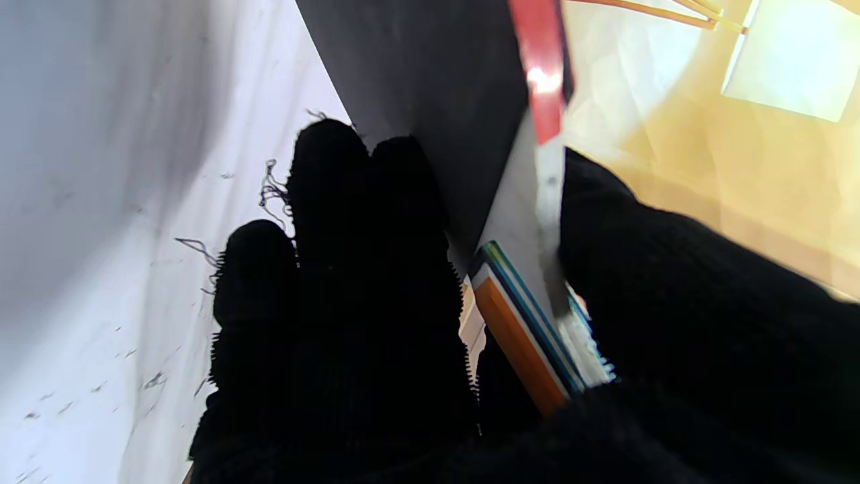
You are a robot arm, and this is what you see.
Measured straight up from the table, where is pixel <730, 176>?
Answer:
44.2 centimetres.
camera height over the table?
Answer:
15.3 centimetres.
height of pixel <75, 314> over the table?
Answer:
0.0 centimetres.
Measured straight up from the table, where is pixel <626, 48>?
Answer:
24.8 centimetres.
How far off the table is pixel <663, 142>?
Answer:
34.4 centimetres.
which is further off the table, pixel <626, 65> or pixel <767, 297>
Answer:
Pixel <626, 65>.
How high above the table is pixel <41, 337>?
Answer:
0.0 centimetres.
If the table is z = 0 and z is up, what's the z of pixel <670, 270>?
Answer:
18.4 centimetres.
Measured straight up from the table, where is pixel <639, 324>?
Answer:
18.4 centimetres.
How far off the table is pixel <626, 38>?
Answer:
24.2 centimetres.
